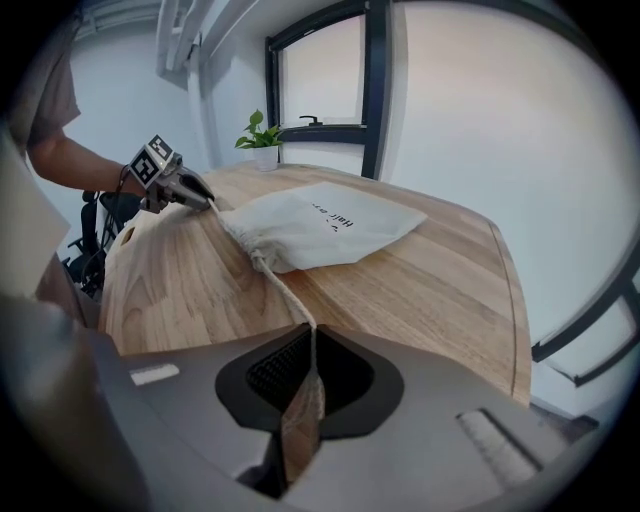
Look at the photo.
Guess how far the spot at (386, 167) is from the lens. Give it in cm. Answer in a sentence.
The spot at (386, 167) is at a depth of 73.0 centimeters.

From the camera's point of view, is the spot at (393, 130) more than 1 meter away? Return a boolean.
False

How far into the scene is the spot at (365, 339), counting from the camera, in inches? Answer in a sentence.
The camera sees the spot at (365, 339) at a depth of 3.4 inches.

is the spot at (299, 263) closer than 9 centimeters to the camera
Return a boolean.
False

